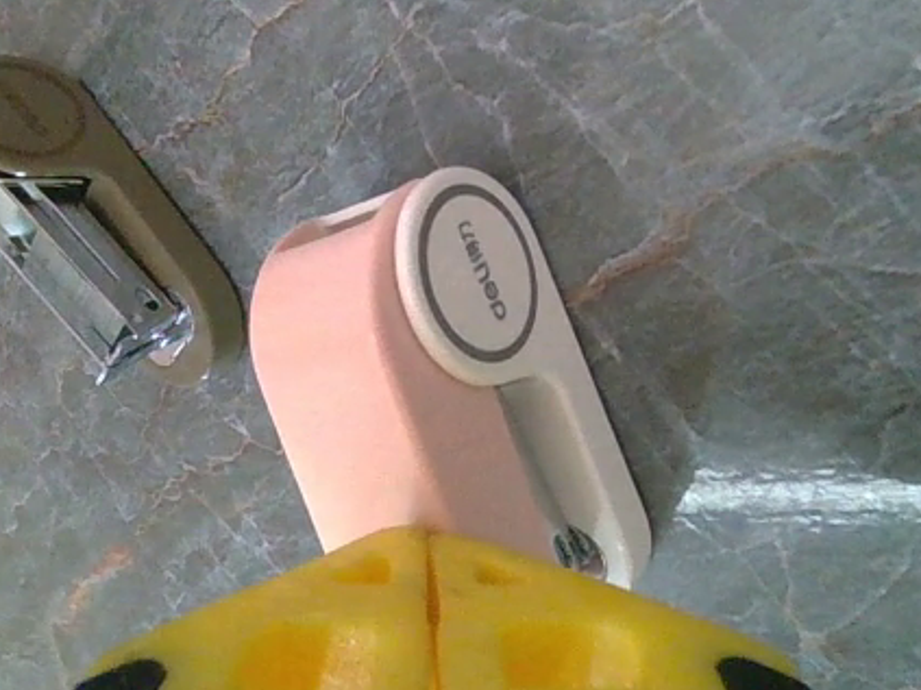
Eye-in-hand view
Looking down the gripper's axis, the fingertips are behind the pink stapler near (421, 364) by 0.005 meters.
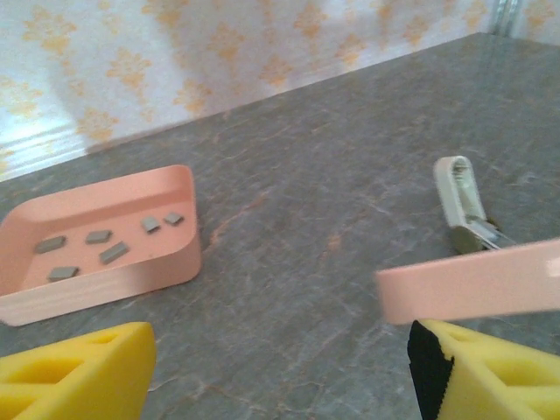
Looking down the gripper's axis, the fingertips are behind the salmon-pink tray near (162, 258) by 0.149 meters.
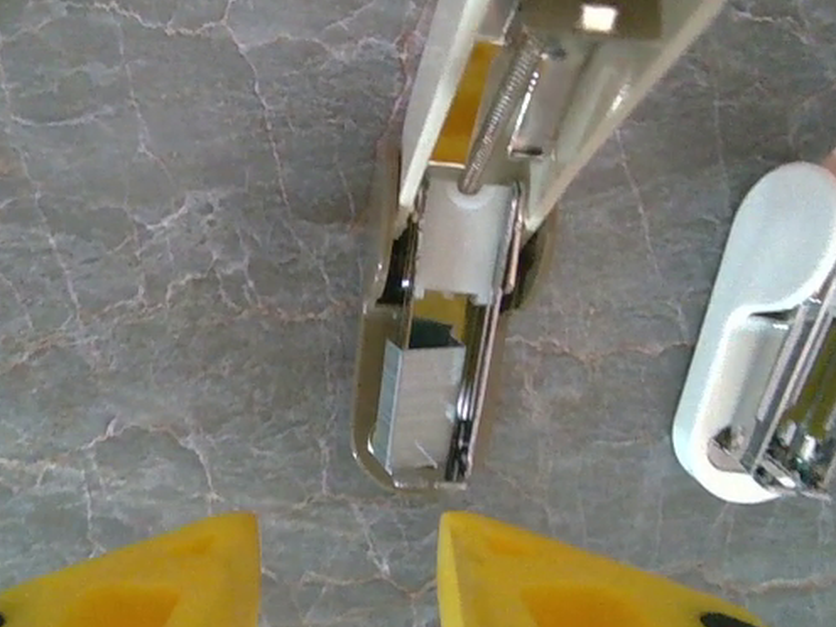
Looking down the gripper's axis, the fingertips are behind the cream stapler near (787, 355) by 0.032 meters.
